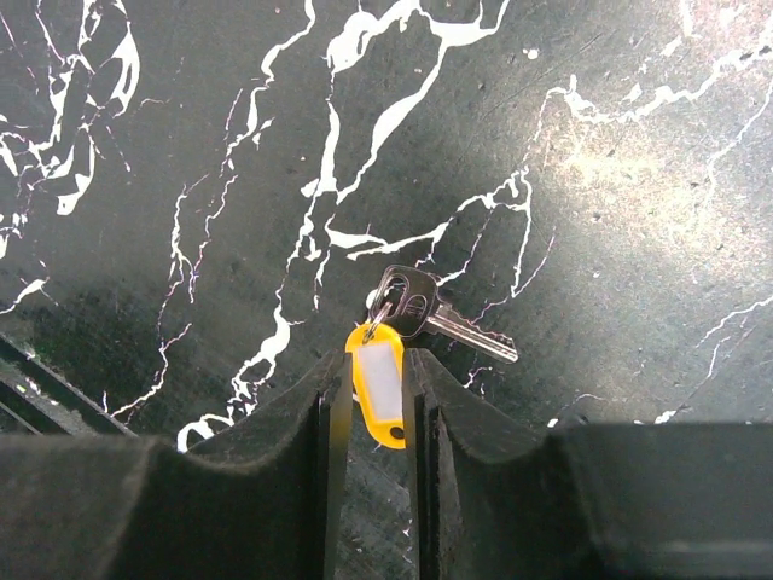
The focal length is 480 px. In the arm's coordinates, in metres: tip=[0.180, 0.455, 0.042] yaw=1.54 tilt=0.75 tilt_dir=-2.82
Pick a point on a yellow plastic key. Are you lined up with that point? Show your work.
Yellow plastic key: at (377, 361)
Going straight down, the gripper lands at: (378, 333)
Error right in the picture ~ -0.001 m
Error up in the picture ~ -0.011 m
Picture right, in the arm's axes = (cos(yaw), sin(yaw)) = (cos(1.54), sin(1.54)) = (0.031, 1.000)
Picture up, in the arm's axes = (-sin(yaw), cos(yaw)) = (-1.000, 0.031)
Move = error right * picture right + error up * picture up = -0.001 * (0.031, 1.000) + (-0.011) * (-1.000, 0.031) = (0.011, -0.001) m
New position = tip + move = (0.180, 0.455) + (0.011, -0.001) = (0.191, 0.454) m
Distance to move = sqrt(0.011**2 + (-0.001)**2) = 0.011 m
Lined up (within 0.02 m)? 0.011 < 0.02, so yes
